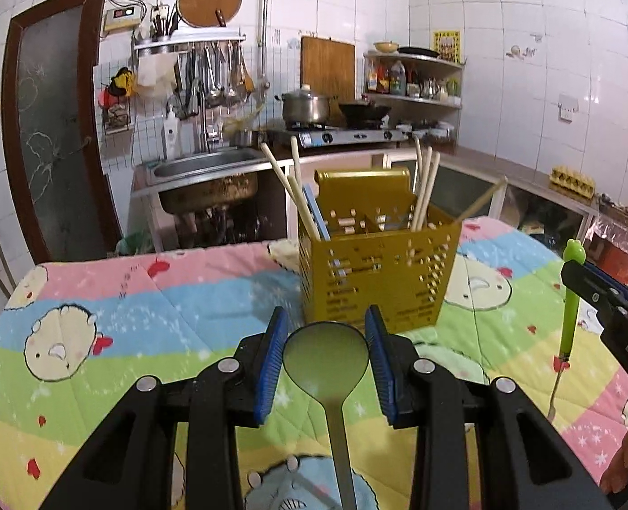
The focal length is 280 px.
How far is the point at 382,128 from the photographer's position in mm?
1454

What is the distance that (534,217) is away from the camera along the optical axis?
1.19 m

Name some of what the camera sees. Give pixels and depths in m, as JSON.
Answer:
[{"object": "yellow perforated utensil holder", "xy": [379, 274], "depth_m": 0.243}, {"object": "translucent spoon", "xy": [326, 359], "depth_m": 0.111}, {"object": "pot", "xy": [305, 105], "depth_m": 1.182}, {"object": "sink", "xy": [209, 172], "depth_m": 0.908}, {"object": "colourful cartoon quilt", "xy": [146, 318], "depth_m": 0.292}]

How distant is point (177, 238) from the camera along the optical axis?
58.42 inches

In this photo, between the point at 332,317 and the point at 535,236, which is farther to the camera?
the point at 535,236

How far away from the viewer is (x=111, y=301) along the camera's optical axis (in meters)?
0.31

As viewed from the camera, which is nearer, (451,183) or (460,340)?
(460,340)

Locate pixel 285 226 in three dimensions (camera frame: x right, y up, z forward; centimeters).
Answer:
(-12.7, 12.5, 122.9)

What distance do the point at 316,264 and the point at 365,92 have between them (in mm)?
1930

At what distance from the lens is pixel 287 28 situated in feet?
4.05

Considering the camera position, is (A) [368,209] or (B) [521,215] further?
(B) [521,215]

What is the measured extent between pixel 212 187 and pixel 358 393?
3.179 feet

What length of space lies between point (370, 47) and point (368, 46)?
0.45 inches

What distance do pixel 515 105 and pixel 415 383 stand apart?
204.8 cm

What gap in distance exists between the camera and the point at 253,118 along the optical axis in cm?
139.1

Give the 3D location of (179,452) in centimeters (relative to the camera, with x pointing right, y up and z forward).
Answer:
(-11.2, -16.3, 16.4)

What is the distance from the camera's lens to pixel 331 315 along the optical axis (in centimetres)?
25.6

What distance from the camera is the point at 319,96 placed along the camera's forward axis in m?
1.18
